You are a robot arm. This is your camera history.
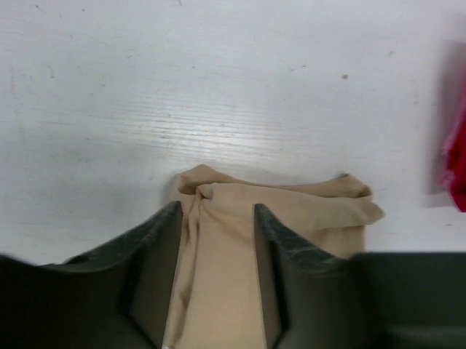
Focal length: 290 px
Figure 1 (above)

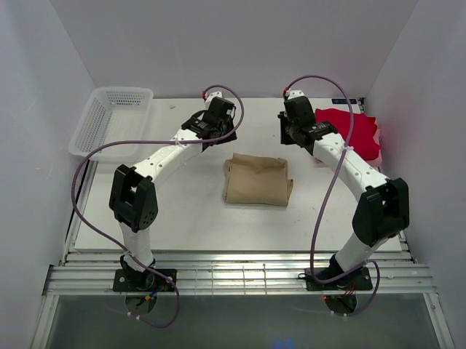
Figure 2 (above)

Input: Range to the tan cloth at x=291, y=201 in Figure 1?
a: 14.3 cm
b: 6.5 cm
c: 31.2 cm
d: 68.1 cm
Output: c
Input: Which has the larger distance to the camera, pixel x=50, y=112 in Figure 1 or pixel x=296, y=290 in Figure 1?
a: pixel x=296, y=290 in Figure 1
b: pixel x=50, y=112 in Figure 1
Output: b
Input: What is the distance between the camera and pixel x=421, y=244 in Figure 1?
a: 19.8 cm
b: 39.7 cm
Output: b
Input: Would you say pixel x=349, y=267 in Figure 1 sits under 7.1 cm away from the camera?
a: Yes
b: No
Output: a
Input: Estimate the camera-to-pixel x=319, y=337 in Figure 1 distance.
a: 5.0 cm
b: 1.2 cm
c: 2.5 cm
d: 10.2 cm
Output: a
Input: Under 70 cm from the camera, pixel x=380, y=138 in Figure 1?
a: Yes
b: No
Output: a
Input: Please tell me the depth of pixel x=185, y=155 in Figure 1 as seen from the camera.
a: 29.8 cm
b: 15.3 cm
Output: a
